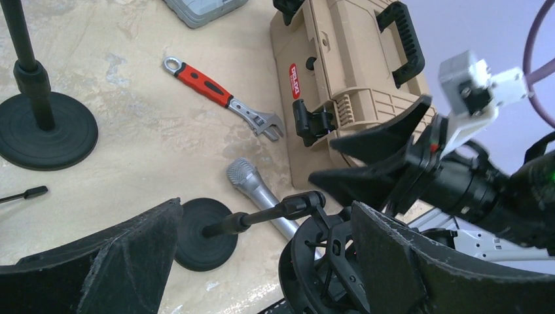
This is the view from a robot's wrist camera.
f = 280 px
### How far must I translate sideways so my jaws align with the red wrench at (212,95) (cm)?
left: 11.7 cm

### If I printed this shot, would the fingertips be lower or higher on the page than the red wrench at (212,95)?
lower

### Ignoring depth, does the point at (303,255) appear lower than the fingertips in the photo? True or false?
true

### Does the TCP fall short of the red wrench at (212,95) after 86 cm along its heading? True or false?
false

